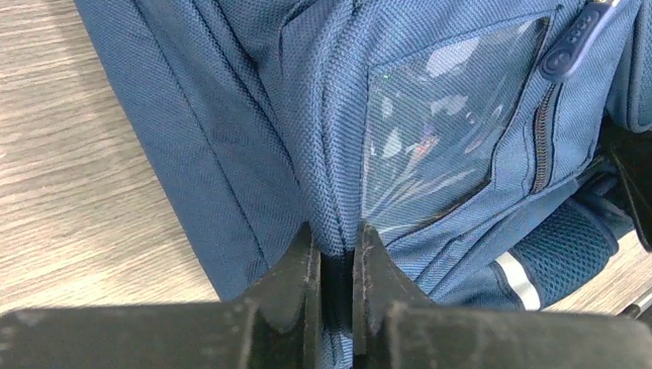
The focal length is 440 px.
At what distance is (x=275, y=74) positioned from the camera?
128 mm

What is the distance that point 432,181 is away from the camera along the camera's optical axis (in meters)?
0.162

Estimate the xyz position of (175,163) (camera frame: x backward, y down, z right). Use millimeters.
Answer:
(-168, -8, -57)

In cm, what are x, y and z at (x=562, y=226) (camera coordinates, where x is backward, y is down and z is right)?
(-25.0, 2.5, 13.9)

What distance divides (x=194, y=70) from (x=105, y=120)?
3.80 inches

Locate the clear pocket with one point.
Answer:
[445, 127]

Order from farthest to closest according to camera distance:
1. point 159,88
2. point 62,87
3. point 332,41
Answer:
point 62,87 > point 159,88 > point 332,41

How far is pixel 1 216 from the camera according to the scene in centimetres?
20.0

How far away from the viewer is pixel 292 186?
5.58 inches

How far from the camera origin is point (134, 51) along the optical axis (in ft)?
0.509

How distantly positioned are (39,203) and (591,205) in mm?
299

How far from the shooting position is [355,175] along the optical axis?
0.392 feet

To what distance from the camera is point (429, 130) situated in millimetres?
146

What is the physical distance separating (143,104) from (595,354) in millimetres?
163

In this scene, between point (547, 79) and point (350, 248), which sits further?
point (547, 79)

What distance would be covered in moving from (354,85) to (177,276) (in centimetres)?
16.7

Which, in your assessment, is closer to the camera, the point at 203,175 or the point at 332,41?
the point at 332,41

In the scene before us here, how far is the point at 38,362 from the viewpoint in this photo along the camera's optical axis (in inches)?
1.26
